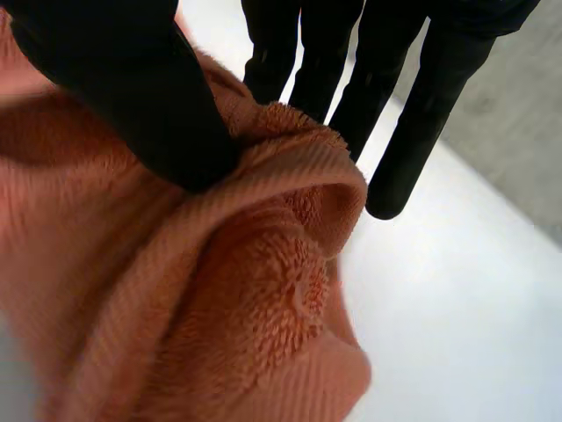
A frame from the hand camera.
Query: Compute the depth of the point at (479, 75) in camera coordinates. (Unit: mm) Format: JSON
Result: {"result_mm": 476}
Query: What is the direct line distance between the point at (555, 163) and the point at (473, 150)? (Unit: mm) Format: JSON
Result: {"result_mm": 98}
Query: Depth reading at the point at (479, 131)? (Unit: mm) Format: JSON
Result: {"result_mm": 495}
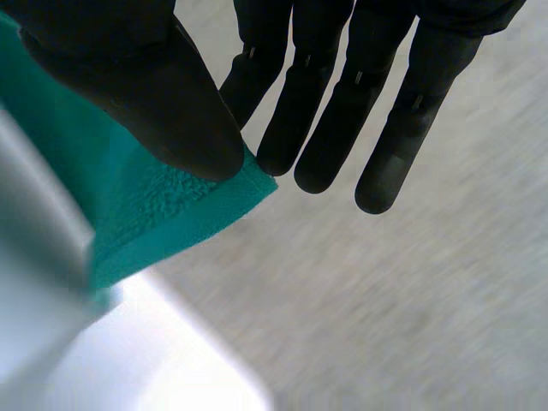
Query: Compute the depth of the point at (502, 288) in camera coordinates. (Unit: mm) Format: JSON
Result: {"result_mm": 514}
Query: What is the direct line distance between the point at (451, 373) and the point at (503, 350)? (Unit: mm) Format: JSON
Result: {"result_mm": 88}
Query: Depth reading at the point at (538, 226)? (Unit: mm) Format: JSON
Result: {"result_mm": 497}
